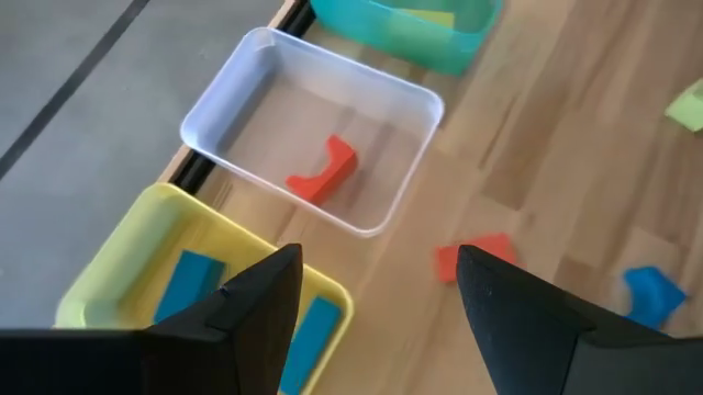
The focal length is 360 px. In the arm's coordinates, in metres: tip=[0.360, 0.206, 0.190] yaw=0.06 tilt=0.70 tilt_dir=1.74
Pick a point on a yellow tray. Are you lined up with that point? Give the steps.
Yellow tray: pixel (169, 224)
Where the gripper would land if lowered vertically: (390, 303)
Error right in the image ~ -0.192 m
Error up in the image ~ 0.068 m
Image right, in the arm's axes = (cos(yaw), sin(yaw)) = (cos(0.06), sin(0.06)) = (0.998, 0.060)
Image up, in the arm's axes = (-sin(yaw), cos(yaw)) = (-0.060, 0.998)
Move = error right * image right + error up * image up = -0.192 * (0.998, 0.060) + 0.068 * (-0.060, 0.998) = (-0.196, 0.056) m
New position = tip + move = (0.360, 0.206) + (-0.196, 0.056) = (0.164, 0.262) m
Distance to move = sqrt((-0.196)**2 + 0.056**2) = 0.204 m
Lined up (within 0.02 m)? 0.204 >= 0.02, so no
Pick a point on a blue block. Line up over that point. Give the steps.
Blue block: pixel (315, 328)
Where the gripper would land if lowered vertically: (390, 303)
Error right in the image ~ -0.058 m
Error up in the image ~ -0.020 m
Image right, in the arm's axes = (cos(yaw), sin(yaw)) = (cos(0.06), sin(0.06)) = (0.998, 0.060)
Image up, in the arm's axes = (-sin(yaw), cos(yaw)) = (-0.060, 0.998)
Move = error right * image right + error up * image up = -0.058 * (0.998, 0.060) + (-0.020) * (-0.060, 0.998) = (-0.057, -0.023) m
New position = tip + move = (0.360, 0.206) + (-0.057, -0.023) = (0.303, 0.183) m
Distance to move = sqrt((-0.057)**2 + (-0.023)**2) = 0.061 m
Lined up to begin with (within 0.02 m)? 0.061 >= 0.02, so no
